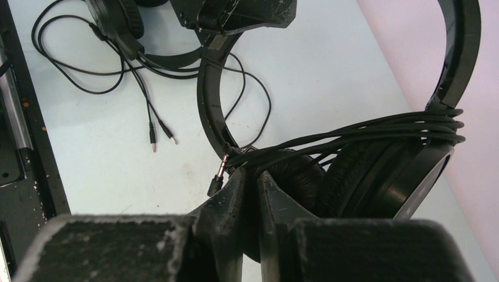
Q1. If my eyes are on the small slim black headset at x=115, y=13 and I'm where the camera is, should I glance right or left to spot the bulkier black headset at x=392, y=150?
A: right
B: left
A1. A

Q2. If a bug swapped left and right in a detector, which object would it wrongly call the left one, the small slim black headset at x=115, y=13 or the bulkier black headset at x=392, y=150?
A: the small slim black headset
B: the bulkier black headset
A2. B

